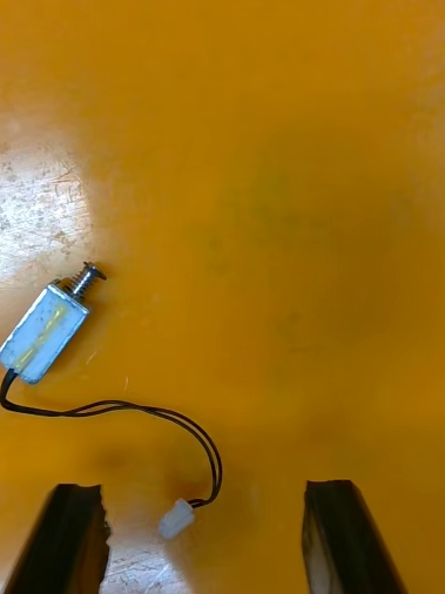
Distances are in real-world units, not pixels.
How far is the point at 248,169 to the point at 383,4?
2.0 in

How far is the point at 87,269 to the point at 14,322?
0.9 in

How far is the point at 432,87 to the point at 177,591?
5.7 in

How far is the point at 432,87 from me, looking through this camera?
4.4 in

